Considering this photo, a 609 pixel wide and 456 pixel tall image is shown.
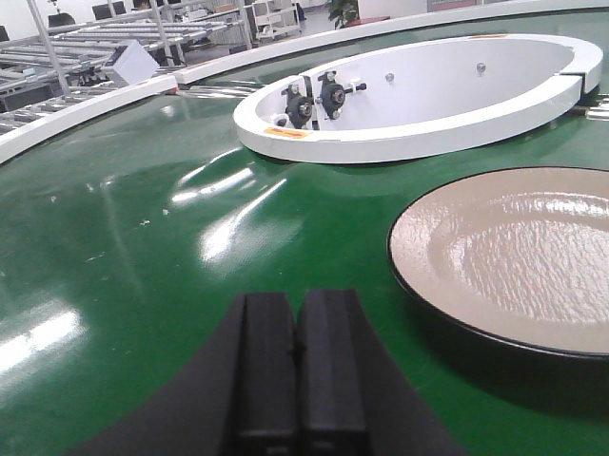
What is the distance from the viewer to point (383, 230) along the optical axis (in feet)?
1.456

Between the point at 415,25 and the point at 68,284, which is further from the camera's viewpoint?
the point at 415,25

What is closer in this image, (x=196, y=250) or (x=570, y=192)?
(x=570, y=192)

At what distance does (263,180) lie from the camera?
0.619 m

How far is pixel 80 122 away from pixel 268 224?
2.805ft

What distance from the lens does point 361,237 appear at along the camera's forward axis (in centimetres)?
43.9

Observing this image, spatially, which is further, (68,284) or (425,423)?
(68,284)

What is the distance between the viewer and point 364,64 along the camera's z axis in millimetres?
1045

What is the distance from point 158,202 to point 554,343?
0.497 m

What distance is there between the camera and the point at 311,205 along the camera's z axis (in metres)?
0.519

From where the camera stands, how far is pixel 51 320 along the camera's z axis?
16.72 inches

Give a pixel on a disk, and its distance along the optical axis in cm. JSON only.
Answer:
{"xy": [514, 253], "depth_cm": 34.5}

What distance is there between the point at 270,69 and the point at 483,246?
107.7 cm

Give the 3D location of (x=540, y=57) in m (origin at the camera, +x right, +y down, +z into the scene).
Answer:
(0.441, -0.272, 0.844)

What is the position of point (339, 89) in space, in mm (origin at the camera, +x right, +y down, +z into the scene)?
(98, -258, 1014)

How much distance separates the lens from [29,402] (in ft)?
1.096

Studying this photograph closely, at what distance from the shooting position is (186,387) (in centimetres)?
8.2

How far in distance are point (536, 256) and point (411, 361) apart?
12.5 centimetres
